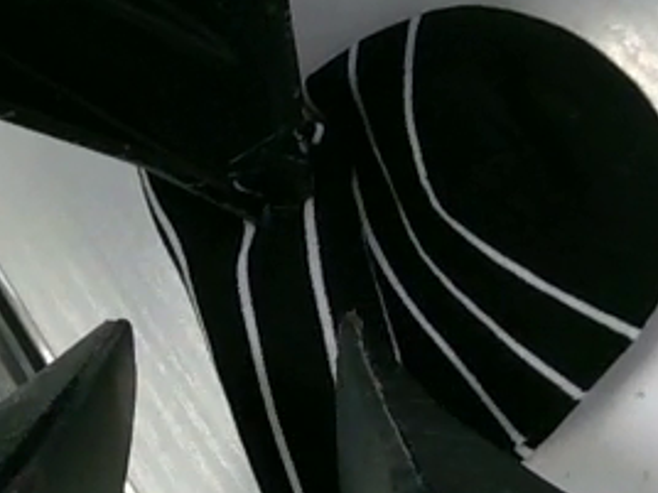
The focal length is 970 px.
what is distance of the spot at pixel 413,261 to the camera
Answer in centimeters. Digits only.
17.7

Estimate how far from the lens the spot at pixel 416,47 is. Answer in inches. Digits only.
7.2

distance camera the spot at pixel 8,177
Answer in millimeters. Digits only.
220

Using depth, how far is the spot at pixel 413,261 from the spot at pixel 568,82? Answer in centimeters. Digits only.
4.2

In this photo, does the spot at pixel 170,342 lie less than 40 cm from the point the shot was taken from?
Yes.

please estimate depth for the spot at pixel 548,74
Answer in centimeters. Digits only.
17.6

